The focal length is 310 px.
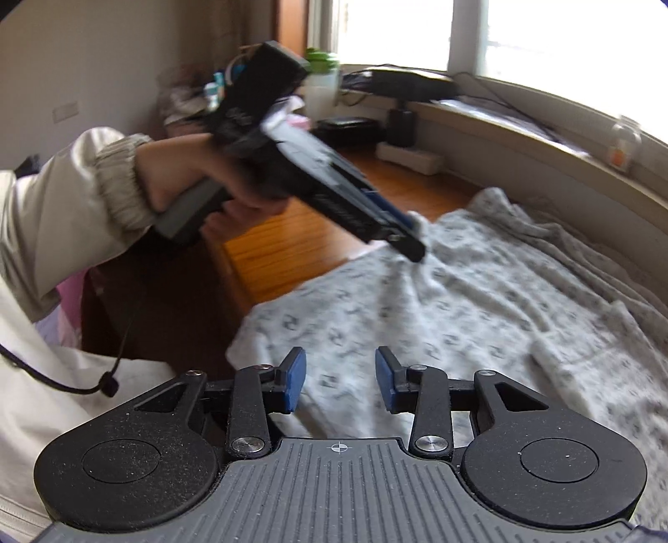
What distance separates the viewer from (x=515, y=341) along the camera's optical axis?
205 millimetres

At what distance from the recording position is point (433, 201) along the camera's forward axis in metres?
0.40

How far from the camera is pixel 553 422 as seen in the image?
5.6 cm

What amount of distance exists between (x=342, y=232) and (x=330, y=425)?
0.21 meters

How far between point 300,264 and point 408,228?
0.11m

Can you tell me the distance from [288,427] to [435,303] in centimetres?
14.3

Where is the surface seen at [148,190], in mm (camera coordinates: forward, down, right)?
(217, -74, -160)

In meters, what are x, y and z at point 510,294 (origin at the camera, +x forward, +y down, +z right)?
(0.250, 0.012, 0.148)

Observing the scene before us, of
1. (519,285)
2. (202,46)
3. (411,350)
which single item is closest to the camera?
(411,350)

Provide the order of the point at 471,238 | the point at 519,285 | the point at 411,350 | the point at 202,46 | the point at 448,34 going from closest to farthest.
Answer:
1. the point at 411,350
2. the point at 519,285
3. the point at 471,238
4. the point at 448,34
5. the point at 202,46

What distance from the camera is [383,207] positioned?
222mm

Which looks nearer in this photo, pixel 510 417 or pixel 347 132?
pixel 510 417

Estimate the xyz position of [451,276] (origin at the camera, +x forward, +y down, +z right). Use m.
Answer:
(0.260, -0.004, 0.094)

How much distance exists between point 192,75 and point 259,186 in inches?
71.57

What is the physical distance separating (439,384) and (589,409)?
16.6 cm

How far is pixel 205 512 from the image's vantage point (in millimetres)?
37

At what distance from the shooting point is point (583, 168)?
31.6 centimetres

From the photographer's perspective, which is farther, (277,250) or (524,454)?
(277,250)

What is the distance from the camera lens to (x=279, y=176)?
19.1 centimetres

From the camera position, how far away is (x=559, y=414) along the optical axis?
5.8 centimetres

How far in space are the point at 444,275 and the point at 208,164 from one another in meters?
0.21

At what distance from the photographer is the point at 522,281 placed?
0.868ft

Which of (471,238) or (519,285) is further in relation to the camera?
(471,238)
